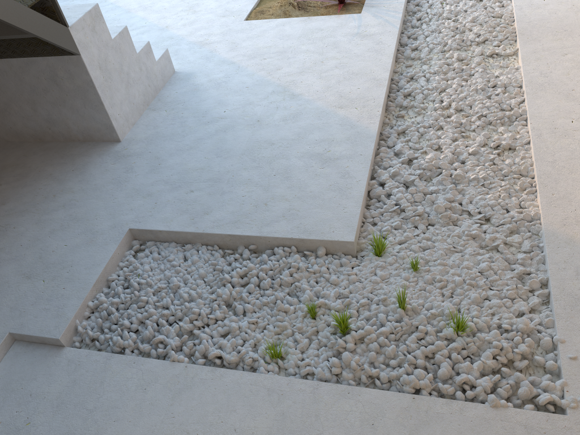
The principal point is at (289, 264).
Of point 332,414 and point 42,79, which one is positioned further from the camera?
point 42,79

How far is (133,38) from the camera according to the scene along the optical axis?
175 inches

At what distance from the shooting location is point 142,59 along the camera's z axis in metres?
3.42

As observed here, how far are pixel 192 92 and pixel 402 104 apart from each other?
58.3 inches

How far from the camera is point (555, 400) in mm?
1736

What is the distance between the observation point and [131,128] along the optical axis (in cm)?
335

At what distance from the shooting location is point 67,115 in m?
3.19

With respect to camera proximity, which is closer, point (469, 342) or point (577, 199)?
point (469, 342)

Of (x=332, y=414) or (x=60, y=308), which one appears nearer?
(x=332, y=414)

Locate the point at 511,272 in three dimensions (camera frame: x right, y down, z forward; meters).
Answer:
(0.96, 0.03, 2.16)

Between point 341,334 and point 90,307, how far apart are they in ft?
3.90

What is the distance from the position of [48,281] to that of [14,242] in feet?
1.48

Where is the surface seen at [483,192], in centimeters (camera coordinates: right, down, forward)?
(98, -37, 252)

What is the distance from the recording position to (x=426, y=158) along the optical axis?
9.11ft

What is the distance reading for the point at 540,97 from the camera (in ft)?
9.78

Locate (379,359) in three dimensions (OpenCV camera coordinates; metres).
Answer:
(0.35, 0.37, 1.97)

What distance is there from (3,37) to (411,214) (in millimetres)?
2269

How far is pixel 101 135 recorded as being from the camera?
325cm

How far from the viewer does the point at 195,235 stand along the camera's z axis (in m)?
2.55

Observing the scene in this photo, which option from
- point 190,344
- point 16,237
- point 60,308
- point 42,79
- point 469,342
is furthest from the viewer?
point 42,79

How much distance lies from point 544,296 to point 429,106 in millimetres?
1584

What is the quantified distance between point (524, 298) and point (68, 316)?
1.99m

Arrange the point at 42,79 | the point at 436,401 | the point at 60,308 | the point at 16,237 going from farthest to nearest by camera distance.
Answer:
the point at 42,79 → the point at 16,237 → the point at 60,308 → the point at 436,401
